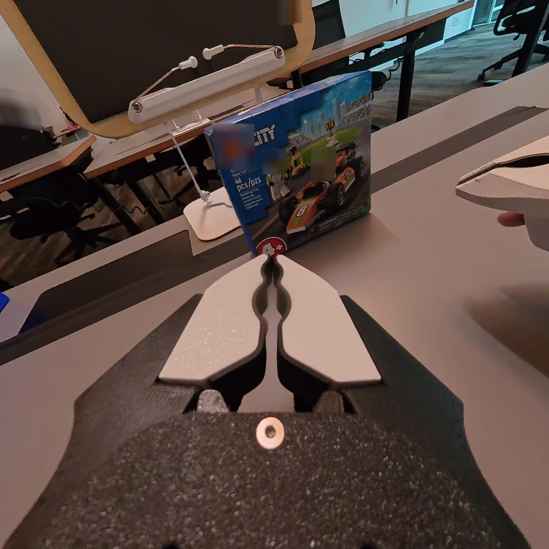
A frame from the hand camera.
- depth of the spot at pixel (7, 18): 23.8 cm
- depth of the table at (416, 297): 20.1 cm
- distance the blue lego set box at (300, 166) to the table at (416, 297): 16.3 cm
- camera-to-spot at pixel (0, 164) distance: 167.2 cm
- the wood-framed dark board at (148, 53) or the white stand at (208, 216) in front: The wood-framed dark board
- sensor-to-blue lego set box at (300, 166) distance: 23.0 cm
- Euclidean distance the wood-framed dark board at (148, 53) to the white stand at (208, 216): 20.9 cm
